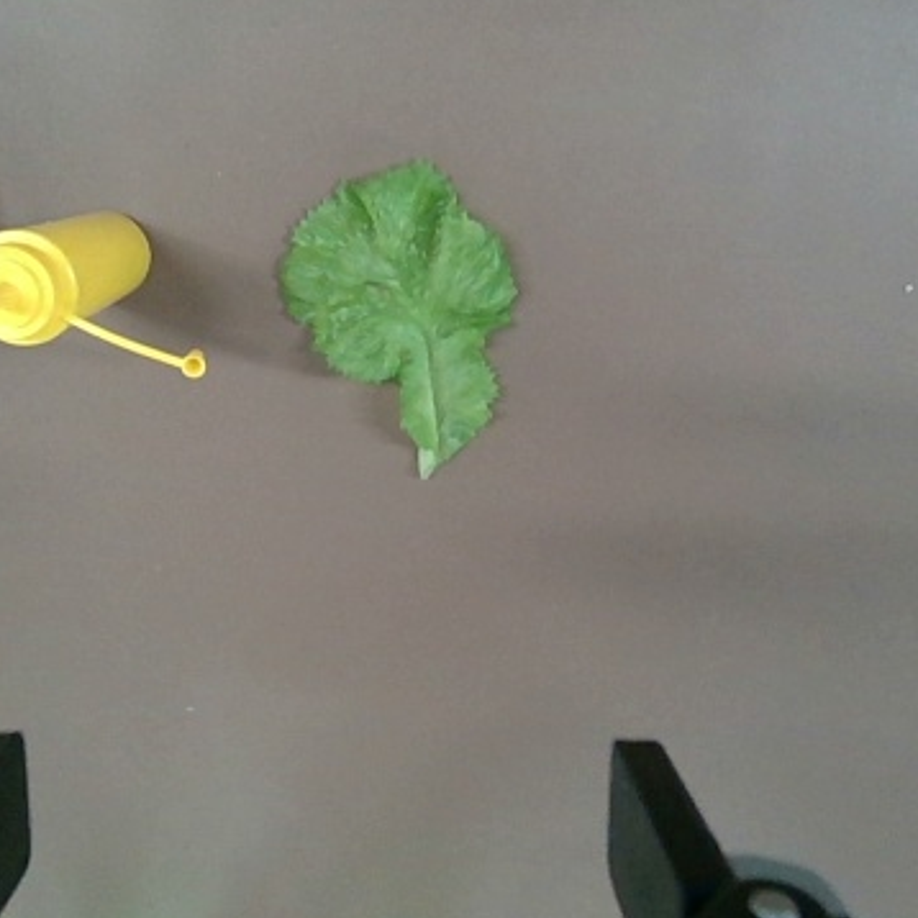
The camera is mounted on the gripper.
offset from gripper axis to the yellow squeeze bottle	13.1cm left and 8.0cm up.
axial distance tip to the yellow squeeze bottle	24.2cm.
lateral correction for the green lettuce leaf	1.9cm right.
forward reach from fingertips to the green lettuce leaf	37.2cm.
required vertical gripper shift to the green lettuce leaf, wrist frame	8.0cm up.
